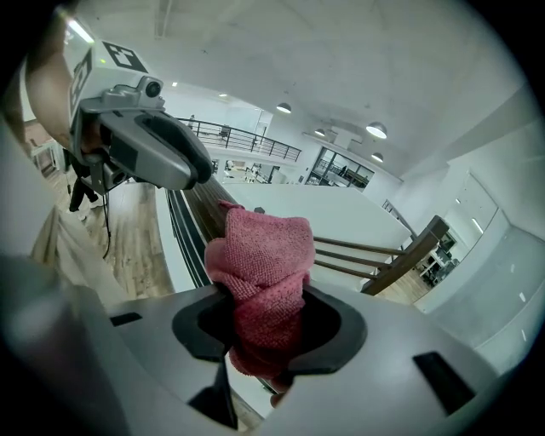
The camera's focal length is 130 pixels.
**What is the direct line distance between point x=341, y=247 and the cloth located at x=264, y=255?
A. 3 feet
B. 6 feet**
B

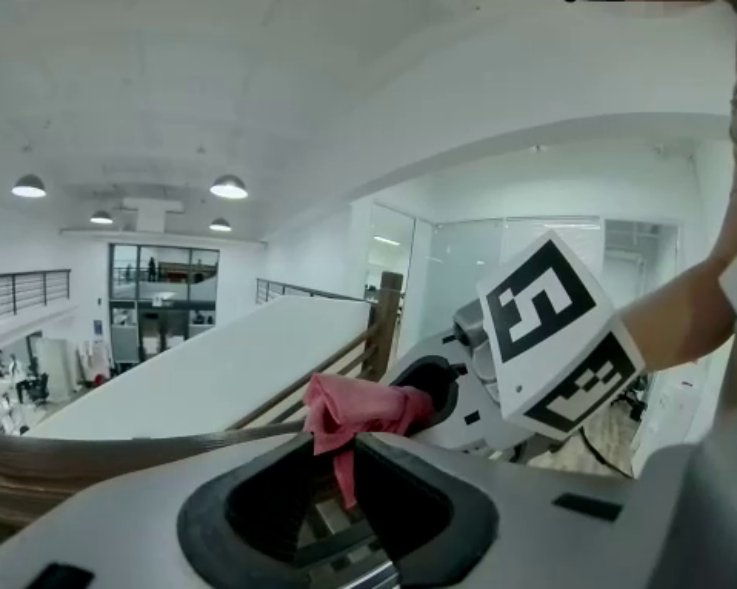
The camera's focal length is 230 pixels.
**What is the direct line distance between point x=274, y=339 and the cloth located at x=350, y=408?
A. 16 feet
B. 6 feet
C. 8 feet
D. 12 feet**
B

